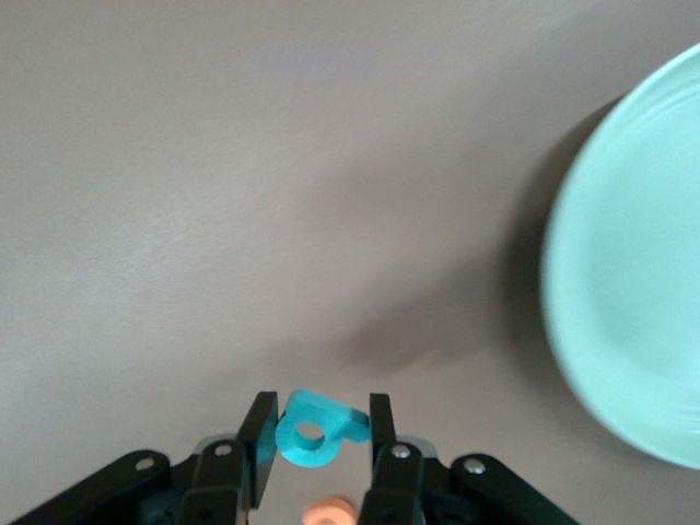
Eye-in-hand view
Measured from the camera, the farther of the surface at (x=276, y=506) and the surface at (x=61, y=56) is the surface at (x=276, y=506).
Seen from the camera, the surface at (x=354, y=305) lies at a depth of 20.9 cm.
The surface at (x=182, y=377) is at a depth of 21.5 cm.
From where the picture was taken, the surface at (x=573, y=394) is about 21.6 cm away.
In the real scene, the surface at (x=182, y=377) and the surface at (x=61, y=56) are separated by 16.0 cm, point to point.
